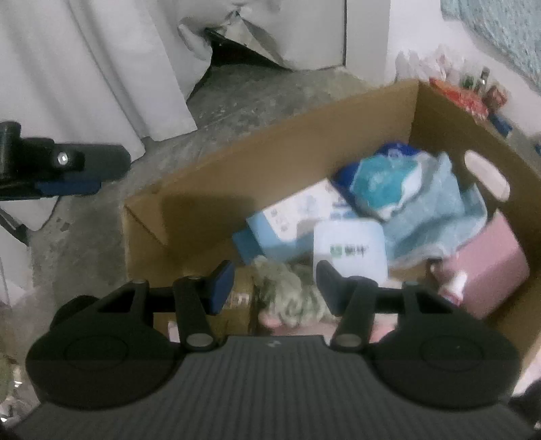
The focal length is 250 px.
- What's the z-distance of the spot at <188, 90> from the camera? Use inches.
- 46.4 inches
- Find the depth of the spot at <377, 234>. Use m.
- 0.219 metres
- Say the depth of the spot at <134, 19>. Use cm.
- 62.9 centimetres
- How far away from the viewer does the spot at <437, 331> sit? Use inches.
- 2.1 inches
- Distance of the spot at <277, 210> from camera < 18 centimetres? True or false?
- false
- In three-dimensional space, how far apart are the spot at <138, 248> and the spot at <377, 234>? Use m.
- 0.215 metres
